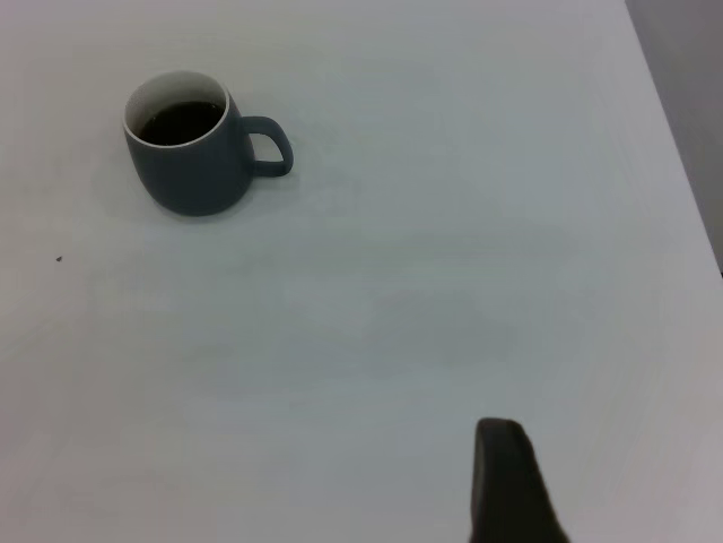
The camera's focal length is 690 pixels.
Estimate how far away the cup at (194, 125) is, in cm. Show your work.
Physical size ≈ 11.6 cm
Edges: (164, 74), (238, 200)
Apparent size = √((238 − 164)² + (200 − 74)²) = 146 px
Distance from the camera = focal length × physical size ÷ apparent size = 690 × 11.6 ÷ 146 = 54.8 cm
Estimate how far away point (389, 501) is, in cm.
46.3
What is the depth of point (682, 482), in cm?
47.2
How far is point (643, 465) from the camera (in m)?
0.478
